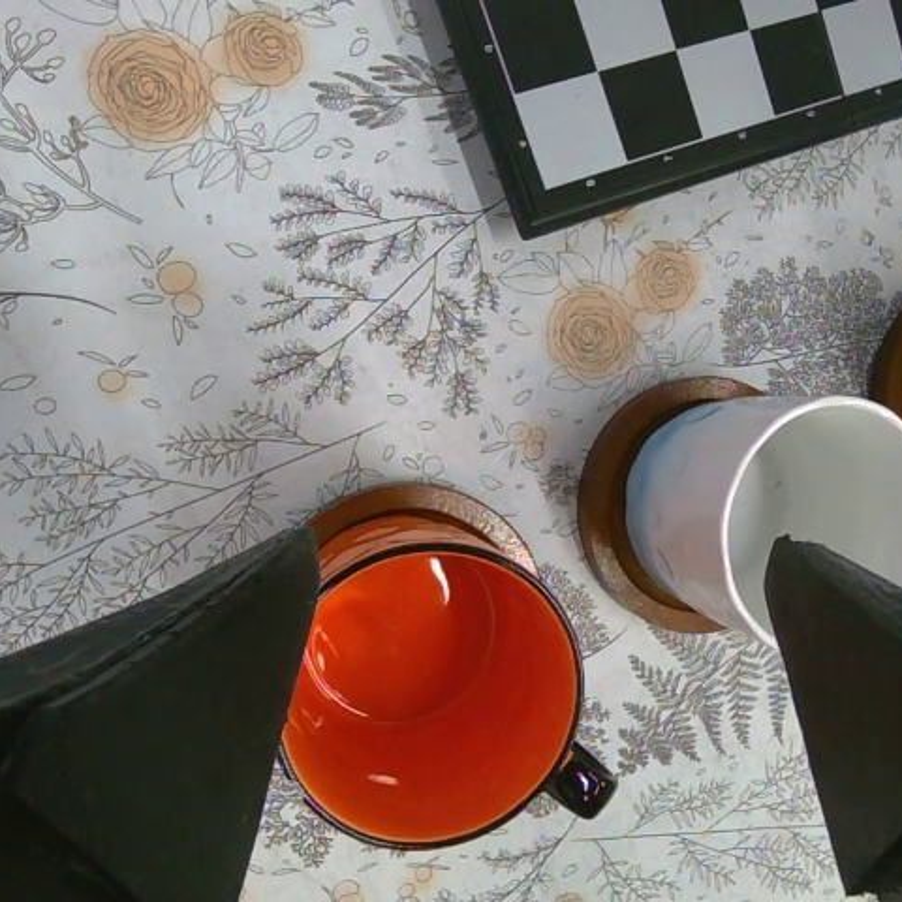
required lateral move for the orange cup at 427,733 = left
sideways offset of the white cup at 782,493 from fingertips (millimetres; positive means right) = +100
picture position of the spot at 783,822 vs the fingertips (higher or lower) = lower
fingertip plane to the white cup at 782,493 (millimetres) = 132
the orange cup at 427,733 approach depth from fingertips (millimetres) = 29
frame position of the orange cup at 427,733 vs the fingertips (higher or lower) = lower
